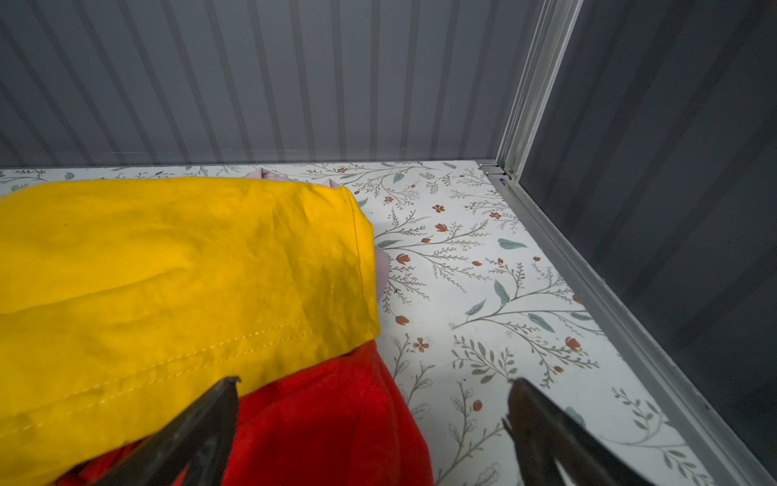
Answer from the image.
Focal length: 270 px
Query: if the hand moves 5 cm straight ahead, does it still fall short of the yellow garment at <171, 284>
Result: No
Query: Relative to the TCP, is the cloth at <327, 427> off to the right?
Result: No
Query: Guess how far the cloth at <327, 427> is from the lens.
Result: About 12.1 cm
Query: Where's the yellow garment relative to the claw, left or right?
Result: Left
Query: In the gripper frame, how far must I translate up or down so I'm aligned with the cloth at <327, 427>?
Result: 3.8 cm down
